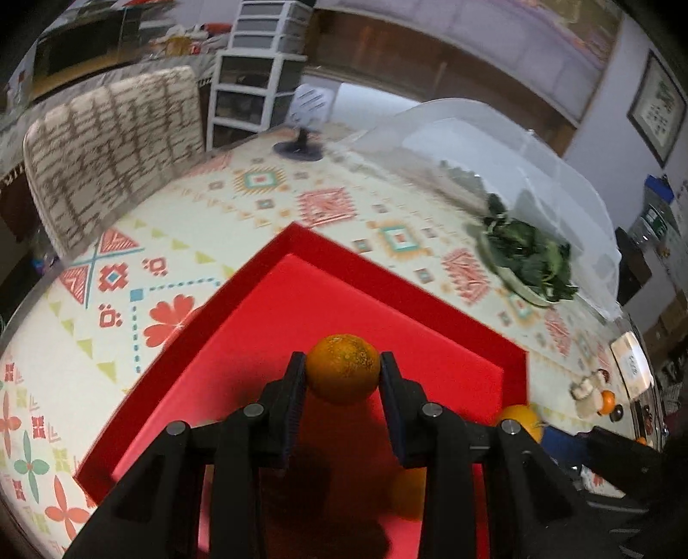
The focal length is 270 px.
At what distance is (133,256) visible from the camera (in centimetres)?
17.5

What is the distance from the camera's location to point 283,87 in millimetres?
992

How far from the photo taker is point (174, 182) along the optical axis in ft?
0.83

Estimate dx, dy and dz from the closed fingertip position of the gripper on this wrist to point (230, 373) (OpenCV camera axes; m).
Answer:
(-0.069, 0.016, 0.016)

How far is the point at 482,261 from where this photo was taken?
32.3 centimetres

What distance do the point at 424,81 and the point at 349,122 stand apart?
73.7 centimetres

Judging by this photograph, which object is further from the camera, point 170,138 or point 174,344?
point 170,138

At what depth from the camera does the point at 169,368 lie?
120 mm

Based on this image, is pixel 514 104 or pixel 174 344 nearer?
pixel 174 344

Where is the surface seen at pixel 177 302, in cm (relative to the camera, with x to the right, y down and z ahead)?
(-12.1, 0.9, 16.6)

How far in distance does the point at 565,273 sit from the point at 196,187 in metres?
0.50

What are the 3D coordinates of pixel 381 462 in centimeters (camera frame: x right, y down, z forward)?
(2.3, 10.5, 13.6)

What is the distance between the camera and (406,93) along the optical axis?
1.10 meters

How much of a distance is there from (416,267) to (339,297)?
104 millimetres

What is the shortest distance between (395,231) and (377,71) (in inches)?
54.38

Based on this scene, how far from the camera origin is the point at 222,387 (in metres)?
0.14

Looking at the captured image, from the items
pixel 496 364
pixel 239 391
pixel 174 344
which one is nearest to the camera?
pixel 174 344

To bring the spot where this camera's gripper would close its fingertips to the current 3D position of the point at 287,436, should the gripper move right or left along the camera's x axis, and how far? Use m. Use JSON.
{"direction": "left", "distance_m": 0.017}

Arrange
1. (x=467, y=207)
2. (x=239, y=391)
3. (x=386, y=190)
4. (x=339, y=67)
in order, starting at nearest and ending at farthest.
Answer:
(x=239, y=391) < (x=386, y=190) < (x=467, y=207) < (x=339, y=67)

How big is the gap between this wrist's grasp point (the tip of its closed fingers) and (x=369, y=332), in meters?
0.07

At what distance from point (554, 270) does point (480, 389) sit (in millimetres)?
237

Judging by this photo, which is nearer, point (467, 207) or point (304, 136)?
point (304, 136)

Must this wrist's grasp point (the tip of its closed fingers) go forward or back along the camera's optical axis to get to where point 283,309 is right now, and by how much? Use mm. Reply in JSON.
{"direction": "forward", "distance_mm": 57}

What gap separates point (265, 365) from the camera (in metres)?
0.16

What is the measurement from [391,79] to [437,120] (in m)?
1.12

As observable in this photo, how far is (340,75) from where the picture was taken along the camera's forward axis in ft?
3.54

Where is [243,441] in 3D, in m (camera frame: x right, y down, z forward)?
(-0.028, 0.043, 0.062)
